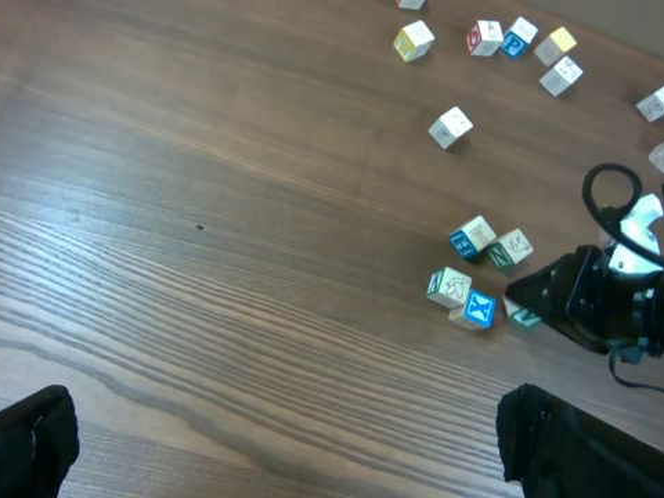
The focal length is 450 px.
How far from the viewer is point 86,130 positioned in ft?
1.416

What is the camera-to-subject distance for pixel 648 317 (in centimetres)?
34.9

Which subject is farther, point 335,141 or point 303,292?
point 335,141

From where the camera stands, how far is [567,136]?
0.589 m

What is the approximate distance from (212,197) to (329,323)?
0.172 meters

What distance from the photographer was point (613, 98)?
0.629m

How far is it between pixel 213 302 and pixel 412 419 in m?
0.221

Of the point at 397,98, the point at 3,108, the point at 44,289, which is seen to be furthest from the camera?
the point at 397,98

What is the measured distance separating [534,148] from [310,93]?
283mm

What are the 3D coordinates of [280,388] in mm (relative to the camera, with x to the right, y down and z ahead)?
(-48, 129, 413)

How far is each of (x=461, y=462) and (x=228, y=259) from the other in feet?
0.973

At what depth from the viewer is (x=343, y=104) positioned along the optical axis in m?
0.516

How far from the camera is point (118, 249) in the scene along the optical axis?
0.409 m

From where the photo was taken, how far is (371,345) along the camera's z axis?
1.465 feet

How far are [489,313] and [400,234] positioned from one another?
118mm

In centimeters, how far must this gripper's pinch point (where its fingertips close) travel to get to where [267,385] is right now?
33.3

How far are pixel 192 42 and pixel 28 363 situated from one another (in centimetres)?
36.9

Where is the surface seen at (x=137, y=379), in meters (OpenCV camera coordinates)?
(-0.172, 0.116, 0.383)

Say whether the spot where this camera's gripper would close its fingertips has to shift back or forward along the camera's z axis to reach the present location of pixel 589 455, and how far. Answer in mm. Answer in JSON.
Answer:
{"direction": "back", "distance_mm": 21}

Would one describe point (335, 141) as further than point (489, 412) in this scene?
Yes

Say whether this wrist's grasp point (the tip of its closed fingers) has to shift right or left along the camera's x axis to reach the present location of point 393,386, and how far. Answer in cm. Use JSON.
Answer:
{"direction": "right", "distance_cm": 6.8}

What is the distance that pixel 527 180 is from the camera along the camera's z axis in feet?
1.813

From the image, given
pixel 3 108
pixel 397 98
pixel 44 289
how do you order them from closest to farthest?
pixel 44 289, pixel 3 108, pixel 397 98

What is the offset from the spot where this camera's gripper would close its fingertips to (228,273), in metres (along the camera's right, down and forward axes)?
(-0.092, -0.010, 0.335)

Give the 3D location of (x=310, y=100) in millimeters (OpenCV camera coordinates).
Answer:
(-25, -168, 507)

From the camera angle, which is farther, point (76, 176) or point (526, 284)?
point (526, 284)

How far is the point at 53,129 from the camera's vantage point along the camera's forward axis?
16.66 inches
